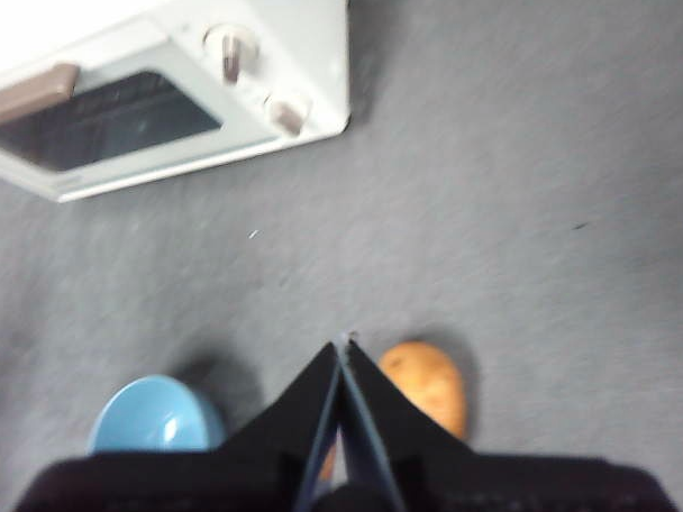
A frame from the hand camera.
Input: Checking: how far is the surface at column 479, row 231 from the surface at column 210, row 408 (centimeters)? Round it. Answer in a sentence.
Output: A straight line from the surface at column 479, row 231 to the surface at column 210, row 408 would be 26 cm long.
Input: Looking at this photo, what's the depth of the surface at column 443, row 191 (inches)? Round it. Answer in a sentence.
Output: The surface at column 443, row 191 is at a depth of 17 in.
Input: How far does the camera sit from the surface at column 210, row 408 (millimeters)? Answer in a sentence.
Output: Seen from the camera, the surface at column 210, row 408 lies at a depth of 411 mm.
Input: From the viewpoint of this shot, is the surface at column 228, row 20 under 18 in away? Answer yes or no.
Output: yes
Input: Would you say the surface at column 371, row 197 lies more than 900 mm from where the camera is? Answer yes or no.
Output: no
